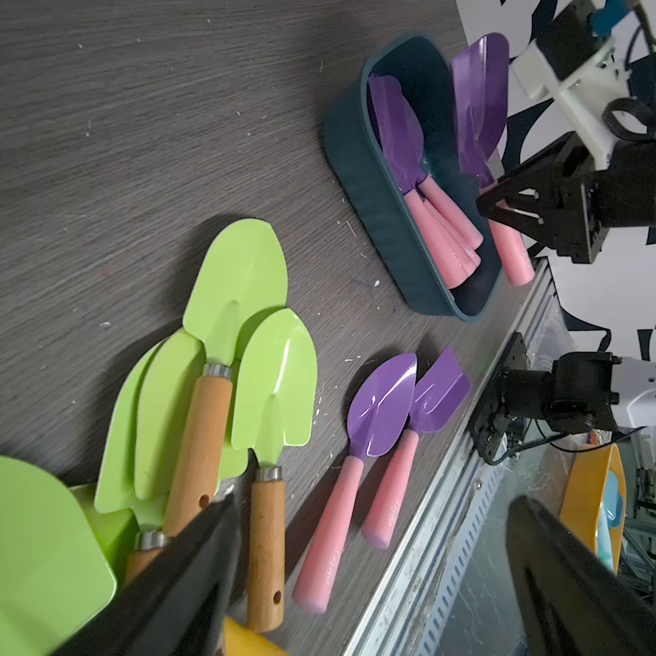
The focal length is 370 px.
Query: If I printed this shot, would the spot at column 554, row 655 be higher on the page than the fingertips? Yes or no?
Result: No
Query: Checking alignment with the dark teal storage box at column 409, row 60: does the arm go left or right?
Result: right
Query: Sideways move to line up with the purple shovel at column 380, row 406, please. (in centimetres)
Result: 1.4 to the right
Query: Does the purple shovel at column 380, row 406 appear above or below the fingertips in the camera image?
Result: Above
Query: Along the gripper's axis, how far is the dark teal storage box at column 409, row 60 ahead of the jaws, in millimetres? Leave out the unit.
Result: 346
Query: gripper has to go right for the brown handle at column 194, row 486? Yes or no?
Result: No
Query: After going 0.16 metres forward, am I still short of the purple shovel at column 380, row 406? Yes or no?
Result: Yes
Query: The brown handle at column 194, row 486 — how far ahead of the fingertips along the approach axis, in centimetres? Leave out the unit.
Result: 7.1
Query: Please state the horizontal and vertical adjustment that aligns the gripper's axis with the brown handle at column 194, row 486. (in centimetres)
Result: 8.9 to the left / 7.2 down
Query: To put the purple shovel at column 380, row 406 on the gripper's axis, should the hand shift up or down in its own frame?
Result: down
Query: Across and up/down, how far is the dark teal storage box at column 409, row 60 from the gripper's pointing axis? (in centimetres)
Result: 4.1 to the right / 13.3 up
